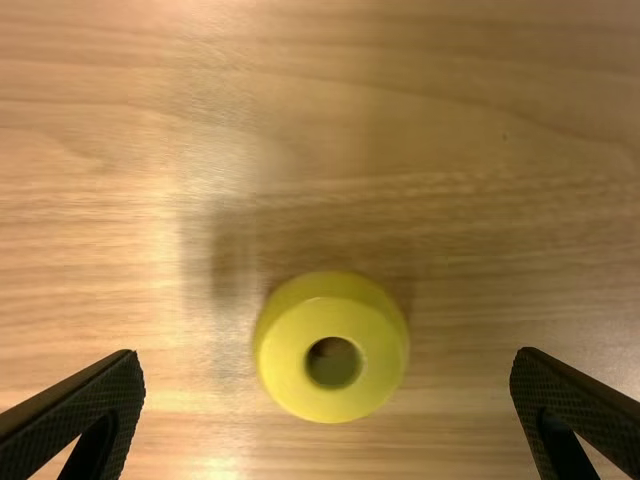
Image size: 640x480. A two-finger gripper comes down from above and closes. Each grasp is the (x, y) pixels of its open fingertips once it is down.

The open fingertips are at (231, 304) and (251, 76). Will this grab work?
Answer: No

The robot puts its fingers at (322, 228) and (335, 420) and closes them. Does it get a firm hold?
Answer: Yes

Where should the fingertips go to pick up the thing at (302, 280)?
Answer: [[226, 340], [434, 322]]

